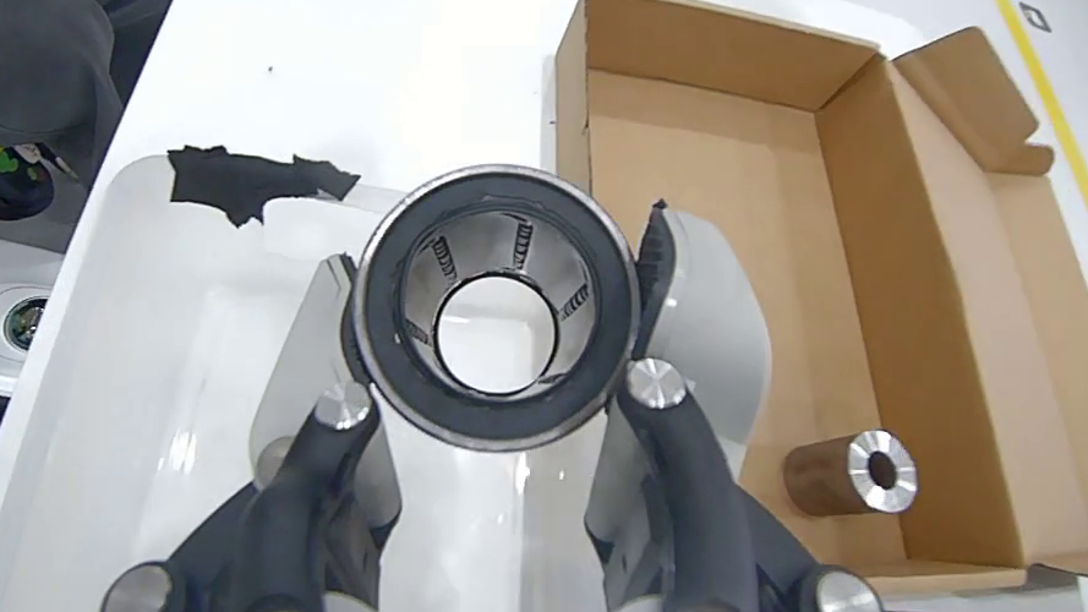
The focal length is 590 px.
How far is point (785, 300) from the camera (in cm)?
36.3
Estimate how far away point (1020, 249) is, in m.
0.462
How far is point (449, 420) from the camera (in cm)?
10.4
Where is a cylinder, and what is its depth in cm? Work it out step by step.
Pixel: (863, 470)
Endpoints: (783, 475), (915, 470)
Size in the image = √((915 − 783)² + (475 − 470)²) = 132 px
Physical size ≈ 6.3 cm
Depth = focal length × physical size / size in the image = 590 × 6.3 / 132 = 28.2 cm
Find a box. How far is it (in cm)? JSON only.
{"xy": [885, 206], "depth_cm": 36.6}
